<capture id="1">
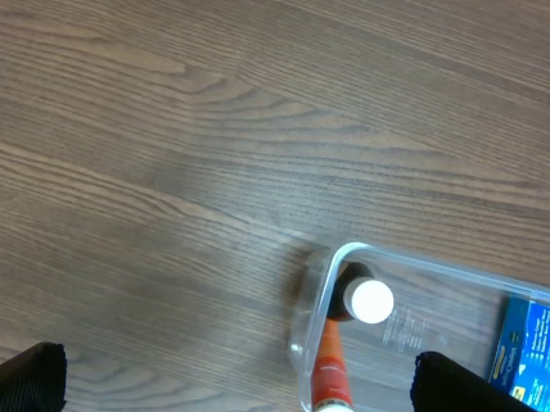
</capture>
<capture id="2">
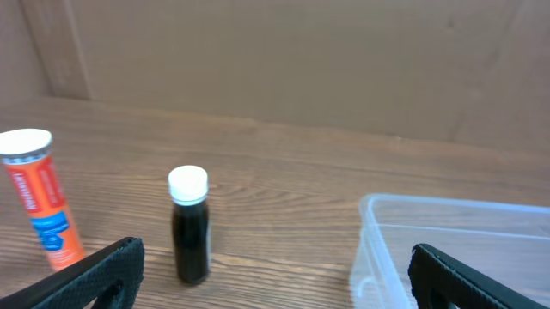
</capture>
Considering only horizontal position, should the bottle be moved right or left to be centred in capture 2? right
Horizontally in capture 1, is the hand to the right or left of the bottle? left
